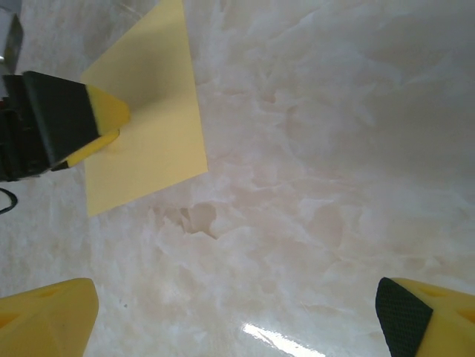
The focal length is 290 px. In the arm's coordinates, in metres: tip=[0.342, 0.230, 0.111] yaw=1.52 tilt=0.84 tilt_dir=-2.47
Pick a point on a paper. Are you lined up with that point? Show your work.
Paper: at (145, 70)
Going straight down, the gripper lands at: (338, 259)
Offset right in the picture ≈ -0.184 m
Offset up in the picture ≈ 0.178 m
Picture right, in the arm's axes = (cos(yaw), sin(yaw)) = (cos(1.52), sin(1.52)) = (0.051, 0.999)
Picture up, in the arm's axes = (-sin(yaw), cos(yaw)) = (-0.999, 0.051)
Move = offset right × picture right + offset up × picture up = -0.184 × (0.051, 0.999) + 0.178 × (-0.999, 0.051) = (-0.187, -0.175) m
New position = tip + move = (0.342, 0.230) + (-0.187, -0.175) = (0.155, 0.055) m
Length of the move = √((-0.187)² + (-0.175)²) = 0.256 m
Lined up (within 0.02 m)? 0.256 ≥ 0.02, so no
